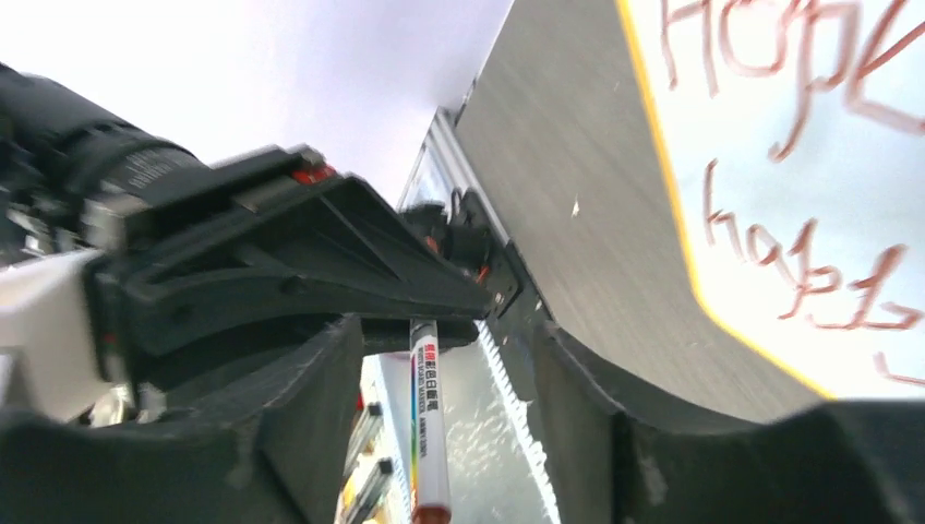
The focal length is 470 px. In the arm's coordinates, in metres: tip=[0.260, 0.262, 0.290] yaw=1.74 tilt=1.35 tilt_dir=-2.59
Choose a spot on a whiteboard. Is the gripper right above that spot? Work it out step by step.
Whiteboard: pixel (781, 79)
Where the gripper would land: (800, 352)
Offset right in the picture: about 0.064 m (measured in the arm's xy plane; from this camera angle, the point appears left of the landing spot)
Offset up in the picture: about 0.090 m
Picture right, in the arm's axes = (cos(yaw), sin(yaw)) = (cos(1.74), sin(1.74)) = (-0.168, 0.986)
Picture up, in the arm's axes = (-sin(yaw), cos(yaw)) = (-0.986, -0.168)
Move = offset right * picture right + offset up * picture up = 0.064 * (-0.168, 0.986) + 0.090 * (-0.986, -0.168) = (-0.099, 0.048) m
Target = tip + move = (0.260, 0.262) + (-0.099, 0.048) = (0.161, 0.310) m
Distance to move = sqrt((-0.099)^2 + 0.048^2) = 0.110 m
Lined up (within 0.02 m)? 0.110 >= 0.02, so no
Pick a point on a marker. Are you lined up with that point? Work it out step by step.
Marker: pixel (434, 499)
Where the gripper would land: (800, 352)
Offset right in the picture: about 0.013 m (measured in the arm's xy plane; from this camera angle, the point appears left of the landing spot)
Offset up in the picture: about -0.047 m
Picture right, in the arm's axes = (cos(yaw), sin(yaw)) = (cos(1.74), sin(1.74)) = (-0.168, 0.986)
Picture up, in the arm's axes = (-sin(yaw), cos(yaw)) = (-0.986, -0.168)
Move = offset right * picture right + offset up * picture up = 0.013 * (-0.168, 0.986) + (-0.047) * (-0.986, -0.168) = (0.044, 0.021) m
Target = tip + move = (0.260, 0.262) + (0.044, 0.021) = (0.304, 0.283) m
Distance to move = sqrt(0.044^2 + 0.021^2) = 0.049 m
Lined up (within 0.02 m)? 0.049 >= 0.02, so no
